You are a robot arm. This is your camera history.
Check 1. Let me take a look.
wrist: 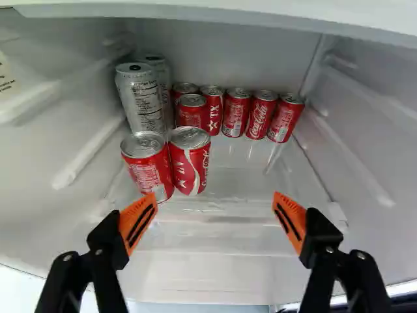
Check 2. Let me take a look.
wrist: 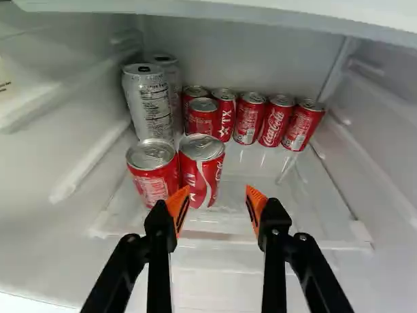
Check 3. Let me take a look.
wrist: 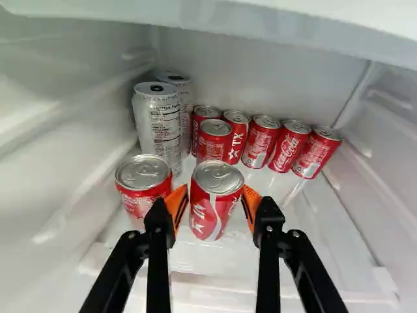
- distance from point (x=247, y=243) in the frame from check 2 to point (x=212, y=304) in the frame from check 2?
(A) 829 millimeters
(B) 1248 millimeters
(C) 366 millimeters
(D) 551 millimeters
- (C)
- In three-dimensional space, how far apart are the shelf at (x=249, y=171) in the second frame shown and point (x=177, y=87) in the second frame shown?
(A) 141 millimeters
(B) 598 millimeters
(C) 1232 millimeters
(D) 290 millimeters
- (D)
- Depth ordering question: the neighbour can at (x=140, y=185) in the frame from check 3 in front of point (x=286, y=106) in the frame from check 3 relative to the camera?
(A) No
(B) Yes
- (B)
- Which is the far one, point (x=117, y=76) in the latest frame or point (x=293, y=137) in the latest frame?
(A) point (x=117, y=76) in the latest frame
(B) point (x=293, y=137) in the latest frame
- (B)
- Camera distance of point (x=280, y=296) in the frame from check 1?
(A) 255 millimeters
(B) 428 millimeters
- (B)
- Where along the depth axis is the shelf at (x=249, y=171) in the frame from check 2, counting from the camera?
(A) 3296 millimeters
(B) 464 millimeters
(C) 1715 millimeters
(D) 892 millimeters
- (B)
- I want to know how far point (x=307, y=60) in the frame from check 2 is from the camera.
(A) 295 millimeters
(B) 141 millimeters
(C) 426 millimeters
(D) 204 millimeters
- (A)
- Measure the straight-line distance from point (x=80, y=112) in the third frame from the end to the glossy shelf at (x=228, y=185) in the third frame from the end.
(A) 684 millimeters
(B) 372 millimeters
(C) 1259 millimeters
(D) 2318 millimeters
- (B)
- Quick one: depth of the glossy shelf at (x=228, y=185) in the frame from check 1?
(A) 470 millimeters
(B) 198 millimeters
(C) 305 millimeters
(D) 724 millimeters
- (A)
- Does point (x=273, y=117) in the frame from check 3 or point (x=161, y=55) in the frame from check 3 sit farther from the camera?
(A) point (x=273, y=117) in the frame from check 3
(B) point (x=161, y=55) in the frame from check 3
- (A)
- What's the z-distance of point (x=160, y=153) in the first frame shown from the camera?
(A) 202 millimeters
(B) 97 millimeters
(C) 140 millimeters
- (A)
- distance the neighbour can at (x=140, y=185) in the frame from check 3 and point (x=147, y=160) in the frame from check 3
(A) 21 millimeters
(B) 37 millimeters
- (B)
